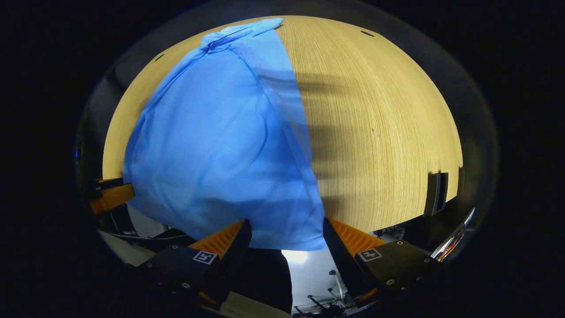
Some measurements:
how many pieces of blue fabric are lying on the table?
just one
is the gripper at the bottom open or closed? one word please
open
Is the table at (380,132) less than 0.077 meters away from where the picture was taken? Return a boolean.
false
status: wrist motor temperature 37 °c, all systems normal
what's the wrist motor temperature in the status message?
37 °c
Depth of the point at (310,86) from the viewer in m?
0.148 meters
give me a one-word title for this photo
fabric
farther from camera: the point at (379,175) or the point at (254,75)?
the point at (254,75)
